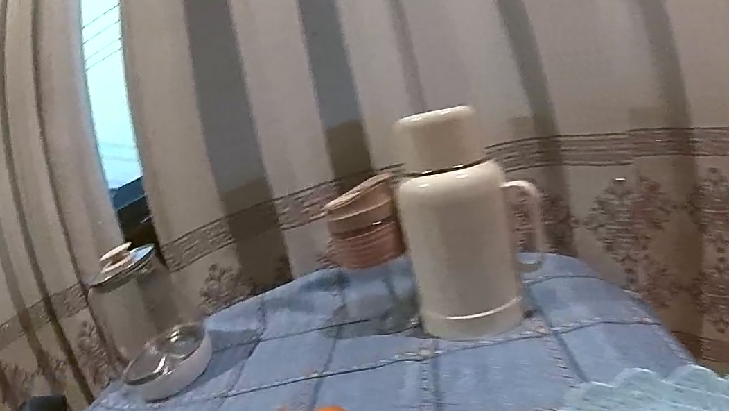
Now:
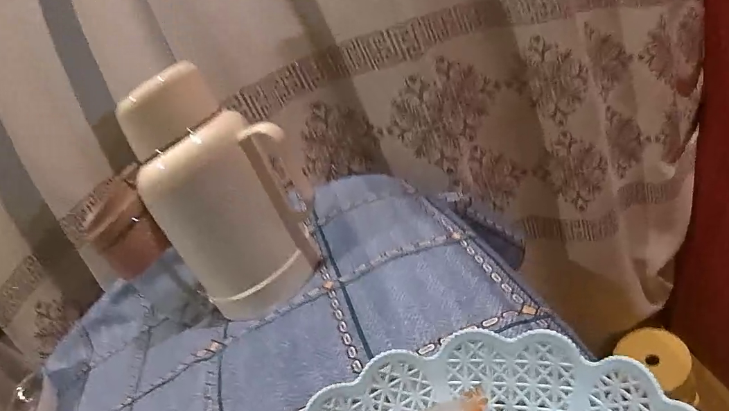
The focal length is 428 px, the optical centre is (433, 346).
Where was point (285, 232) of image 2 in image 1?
[512, 277]
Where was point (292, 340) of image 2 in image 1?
[510, 363]
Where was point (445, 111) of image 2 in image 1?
[636, 217]
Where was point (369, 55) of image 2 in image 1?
[585, 151]
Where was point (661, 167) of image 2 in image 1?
out of view
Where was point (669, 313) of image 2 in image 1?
out of view
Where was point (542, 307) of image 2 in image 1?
hidden
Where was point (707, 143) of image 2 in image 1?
out of view
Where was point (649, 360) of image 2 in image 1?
out of view
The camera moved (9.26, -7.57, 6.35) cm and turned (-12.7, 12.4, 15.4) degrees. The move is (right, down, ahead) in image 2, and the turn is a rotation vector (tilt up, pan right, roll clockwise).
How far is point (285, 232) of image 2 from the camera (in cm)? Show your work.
Same point in image 1: (512, 277)
Lens distortion: too large to triangulate
Depth ≈ 37.5 cm
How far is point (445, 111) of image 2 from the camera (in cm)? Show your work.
Same point in image 1: (636, 217)
Lens distortion: too large to triangulate
Depth ≈ 49.5 cm
